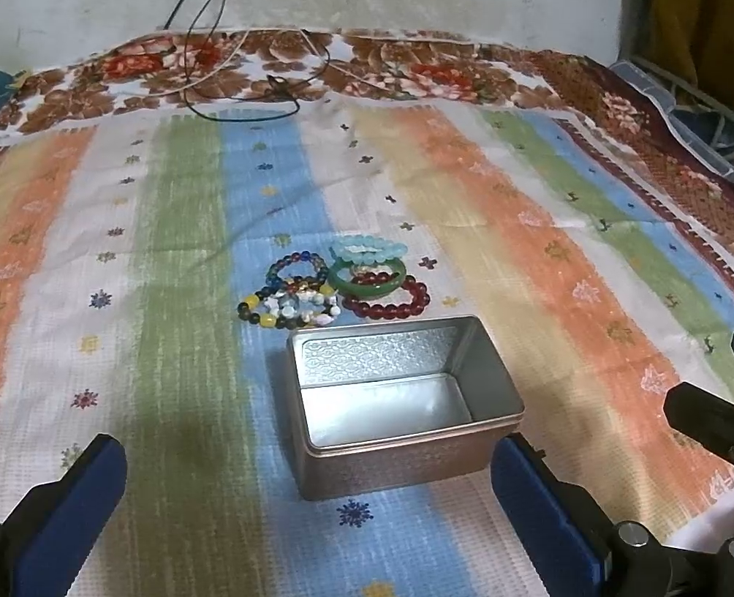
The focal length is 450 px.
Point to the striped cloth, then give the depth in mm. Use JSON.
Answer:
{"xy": [45, 344], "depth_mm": 318}

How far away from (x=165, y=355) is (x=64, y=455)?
0.385 feet

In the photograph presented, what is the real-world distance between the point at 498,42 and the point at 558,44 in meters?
0.215

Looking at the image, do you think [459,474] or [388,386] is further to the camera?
[388,386]

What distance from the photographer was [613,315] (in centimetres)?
45.4

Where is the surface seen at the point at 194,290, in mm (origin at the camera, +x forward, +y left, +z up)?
(397, 160, 9)

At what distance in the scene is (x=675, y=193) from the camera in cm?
77.8

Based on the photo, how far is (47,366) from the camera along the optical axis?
303 mm

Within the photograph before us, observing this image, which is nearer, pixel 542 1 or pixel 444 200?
pixel 444 200

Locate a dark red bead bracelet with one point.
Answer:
(392, 310)

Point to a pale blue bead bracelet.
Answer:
(366, 250)

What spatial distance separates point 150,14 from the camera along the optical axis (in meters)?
0.788

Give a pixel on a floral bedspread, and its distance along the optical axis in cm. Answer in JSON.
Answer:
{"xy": [227, 74], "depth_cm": 81.4}

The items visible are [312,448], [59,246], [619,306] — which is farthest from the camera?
[619,306]

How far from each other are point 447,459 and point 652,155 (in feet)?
3.337

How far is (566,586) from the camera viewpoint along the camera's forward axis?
6.7cm

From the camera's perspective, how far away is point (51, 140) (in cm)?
59.5

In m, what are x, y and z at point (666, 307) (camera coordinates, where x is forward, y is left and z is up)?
(0.480, -0.383, -0.008)

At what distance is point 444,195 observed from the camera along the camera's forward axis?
0.571 metres

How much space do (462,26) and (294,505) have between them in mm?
1174

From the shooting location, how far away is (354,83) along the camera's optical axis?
844 mm
